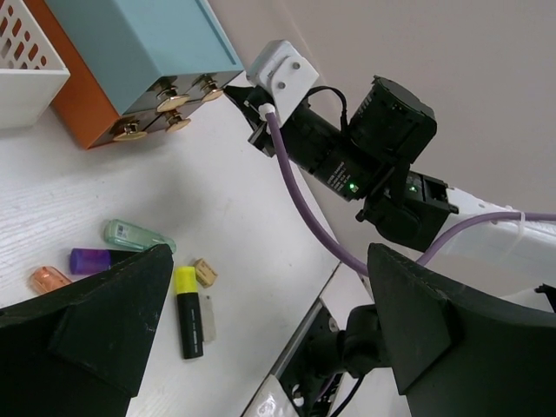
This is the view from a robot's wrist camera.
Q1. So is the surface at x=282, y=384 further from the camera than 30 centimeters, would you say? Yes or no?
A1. yes

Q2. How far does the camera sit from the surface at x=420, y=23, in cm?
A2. 62.2 centimeters, roughly.

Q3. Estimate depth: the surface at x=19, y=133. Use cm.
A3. I'd say 33.1 centimeters.

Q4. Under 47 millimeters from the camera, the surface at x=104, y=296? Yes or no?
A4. no

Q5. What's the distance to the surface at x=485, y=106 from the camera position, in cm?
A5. Close to 62.8 centimeters.

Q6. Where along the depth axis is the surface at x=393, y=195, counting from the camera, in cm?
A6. It's 33.2 centimeters away.

